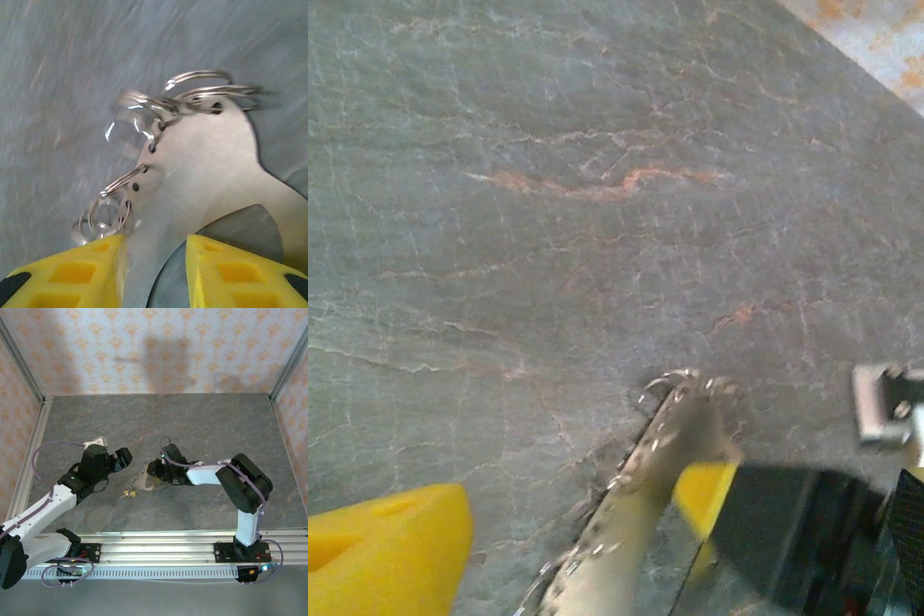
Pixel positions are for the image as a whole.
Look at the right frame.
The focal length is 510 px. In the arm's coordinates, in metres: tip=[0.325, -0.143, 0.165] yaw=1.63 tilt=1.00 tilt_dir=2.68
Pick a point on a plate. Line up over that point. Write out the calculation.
Plate: pixel (654, 475)
Where the gripper would land: (458, 501)
Offset right in the picture ≈ 0.098 m
Offset up in the picture ≈ 0.012 m
Picture right, in the arm's axes = (cos(yaw), sin(yaw)) = (cos(1.63), sin(1.63)) = (-0.059, 0.998)
Picture up, in the arm's axes = (-sin(yaw), cos(yaw)) = (-0.998, -0.059)
Move = offset right × picture right + offset up × picture up = 0.098 × (-0.059, 0.998) + 0.012 × (-0.998, -0.059) = (-0.018, 0.097) m
Goal = tip + move = (0.325, -0.143) + (-0.018, 0.097) = (0.307, -0.046) m
Length of the move = √((-0.018)² + 0.097²) = 0.099 m
Lined up already (within 0.02 m)? 0.099 ≥ 0.02, so no
